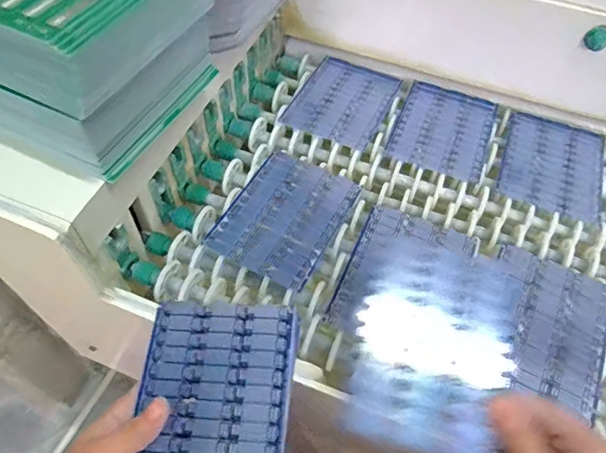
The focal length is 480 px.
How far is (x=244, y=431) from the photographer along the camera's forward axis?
0.327 metres

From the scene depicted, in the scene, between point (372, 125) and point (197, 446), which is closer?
point (197, 446)

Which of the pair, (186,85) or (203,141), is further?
(203,141)

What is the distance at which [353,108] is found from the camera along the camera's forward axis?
0.579m

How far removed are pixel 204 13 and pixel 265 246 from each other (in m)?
0.210

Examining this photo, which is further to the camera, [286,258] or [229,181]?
[229,181]

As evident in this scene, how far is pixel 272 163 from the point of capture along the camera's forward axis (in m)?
0.525

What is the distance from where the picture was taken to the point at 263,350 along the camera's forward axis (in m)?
0.350

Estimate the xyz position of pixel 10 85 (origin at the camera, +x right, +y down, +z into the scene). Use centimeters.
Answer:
(-19.5, -9.4, 32.0)

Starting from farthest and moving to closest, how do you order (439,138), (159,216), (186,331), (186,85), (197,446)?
(439,138) > (159,216) > (186,85) > (186,331) > (197,446)

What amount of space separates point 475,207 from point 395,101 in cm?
17.0

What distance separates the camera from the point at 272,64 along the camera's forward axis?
646 mm

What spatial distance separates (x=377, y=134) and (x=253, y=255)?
8.44 inches

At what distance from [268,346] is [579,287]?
301 mm

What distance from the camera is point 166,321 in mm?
369

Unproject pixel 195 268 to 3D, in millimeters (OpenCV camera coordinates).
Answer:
(-102, 40, 458)

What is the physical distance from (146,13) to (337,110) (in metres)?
0.290

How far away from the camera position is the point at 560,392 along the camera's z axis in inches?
15.45

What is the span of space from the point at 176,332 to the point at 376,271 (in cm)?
18.9

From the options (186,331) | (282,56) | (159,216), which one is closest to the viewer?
(186,331)

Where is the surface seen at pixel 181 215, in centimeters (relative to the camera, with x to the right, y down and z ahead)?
(-12.9, -1.1, 50.7)

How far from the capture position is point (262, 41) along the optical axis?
0.593m

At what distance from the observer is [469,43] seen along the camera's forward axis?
2.089ft
